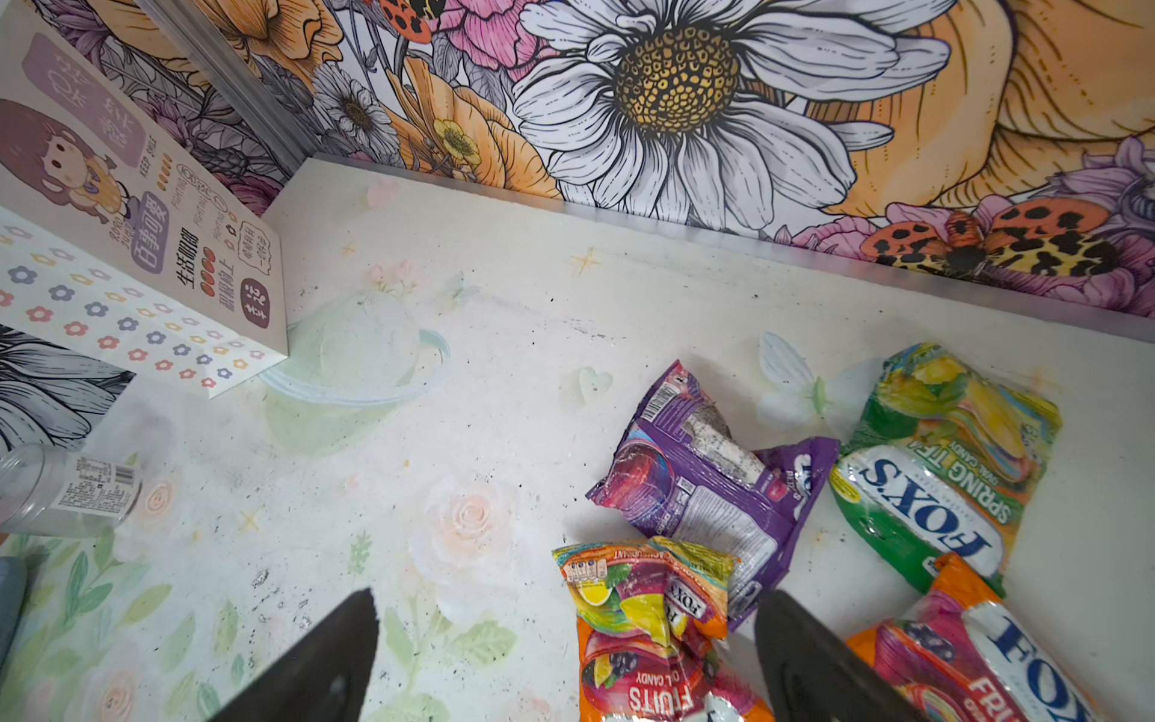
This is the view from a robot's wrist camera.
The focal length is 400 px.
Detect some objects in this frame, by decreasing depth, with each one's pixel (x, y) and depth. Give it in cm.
1. purple candy bag: [677, 471]; 29.5 cm
2. red candy bag: [650, 613]; 25.7 cm
3. green candy bag: [941, 457]; 24.3 cm
4. red candy bag: [959, 654]; 22.5 cm

